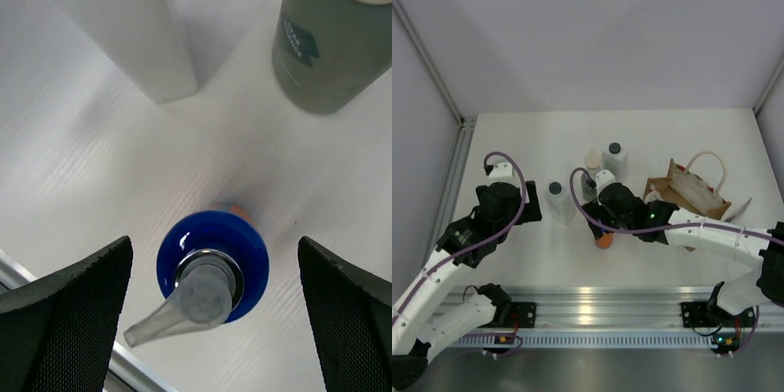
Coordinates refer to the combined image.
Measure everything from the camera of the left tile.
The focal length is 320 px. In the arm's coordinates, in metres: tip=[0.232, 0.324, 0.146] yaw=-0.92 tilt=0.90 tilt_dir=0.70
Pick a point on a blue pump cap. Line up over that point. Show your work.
Blue pump cap: at (212, 265)
Where the gripper would land: (213, 242)
Offset right in the image ≈ 0.001 m
Offset up in the image ≈ -0.007 m
Image right, in the arm's axes = (cos(yaw), sin(yaw)) = (cos(-0.92), sin(-0.92)) = (0.606, -0.796)
Image up, in the arm's axes = (-sin(yaw), cos(yaw)) = (0.796, 0.606)
Move = offset right · image right + offset up · image up = 0.001 · (0.606, -0.796) + (-0.007) · (0.796, 0.606) = (-0.005, -0.005) m
Goal = tip + move = (0.232, 0.324) + (-0.005, -0.005) = (0.227, 0.319) m
Distance to move = √((-0.005)² + (-0.005)²) = 0.007 m
Lined up to begin with (within 0.02 m)? 0.007 < 0.02, so yes
